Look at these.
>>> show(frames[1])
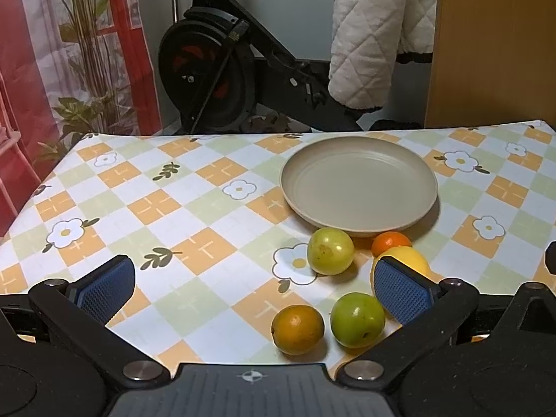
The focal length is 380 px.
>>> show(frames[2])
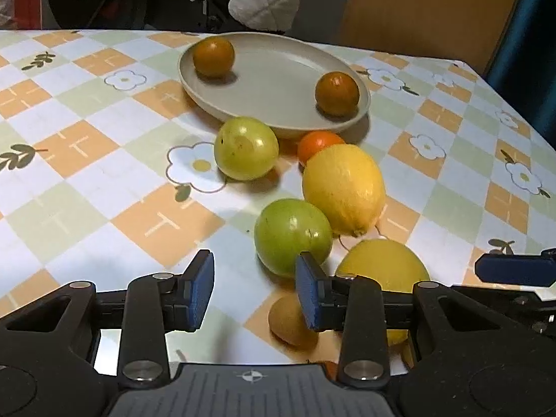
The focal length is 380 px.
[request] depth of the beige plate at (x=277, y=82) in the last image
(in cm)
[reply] It's 39.7 cm away.
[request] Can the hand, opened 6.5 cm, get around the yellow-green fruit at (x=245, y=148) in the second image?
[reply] yep
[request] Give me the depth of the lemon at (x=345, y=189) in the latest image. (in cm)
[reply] Depth: 23.1 cm.
